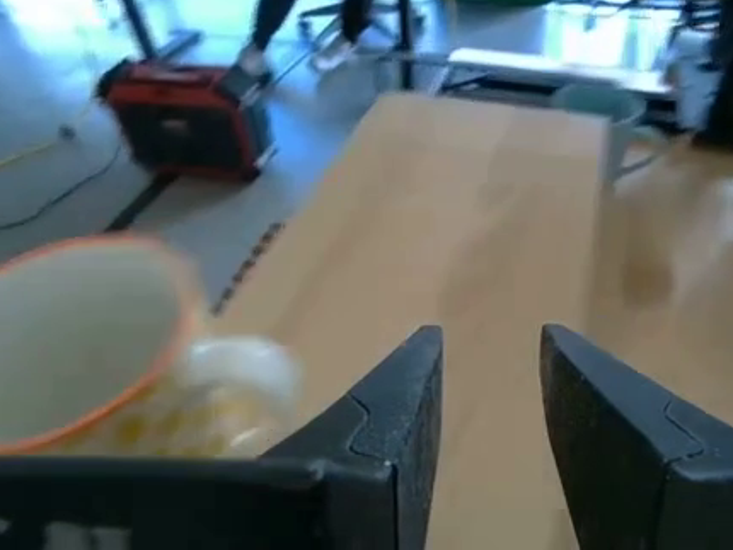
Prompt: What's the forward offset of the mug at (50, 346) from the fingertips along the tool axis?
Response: 68 millimeters

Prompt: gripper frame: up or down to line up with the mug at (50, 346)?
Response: Down

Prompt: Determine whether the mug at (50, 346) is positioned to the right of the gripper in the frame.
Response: No

